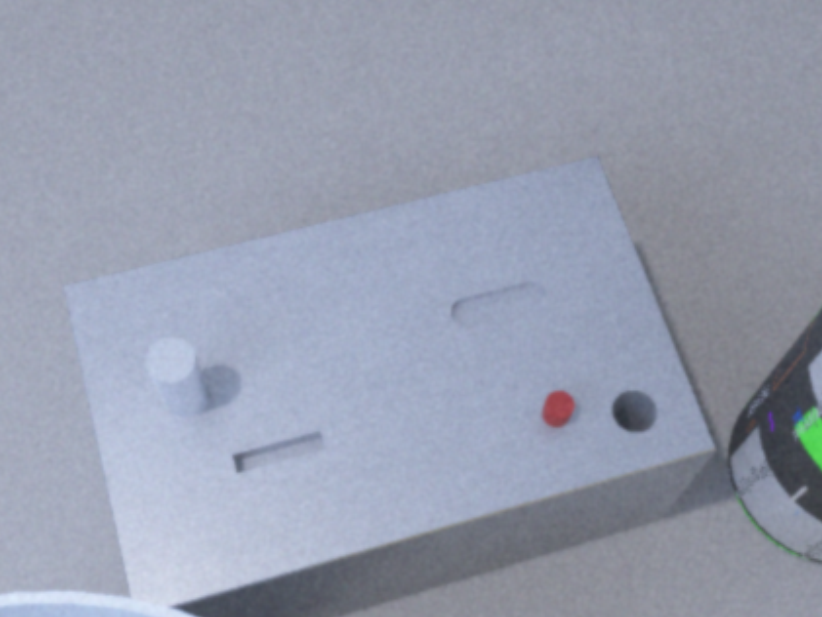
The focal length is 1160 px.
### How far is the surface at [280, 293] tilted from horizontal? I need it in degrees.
0

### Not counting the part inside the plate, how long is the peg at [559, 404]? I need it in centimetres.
0.7

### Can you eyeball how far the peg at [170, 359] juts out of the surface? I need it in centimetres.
2.4

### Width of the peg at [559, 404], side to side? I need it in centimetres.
0.8

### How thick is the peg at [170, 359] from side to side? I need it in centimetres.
1.2

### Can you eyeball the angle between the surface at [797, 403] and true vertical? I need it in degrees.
0

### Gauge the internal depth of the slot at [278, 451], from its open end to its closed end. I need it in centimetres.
0.6

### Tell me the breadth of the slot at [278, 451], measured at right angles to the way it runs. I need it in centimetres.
0.5

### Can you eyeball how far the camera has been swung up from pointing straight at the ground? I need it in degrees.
25

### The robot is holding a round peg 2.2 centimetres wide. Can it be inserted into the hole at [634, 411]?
no

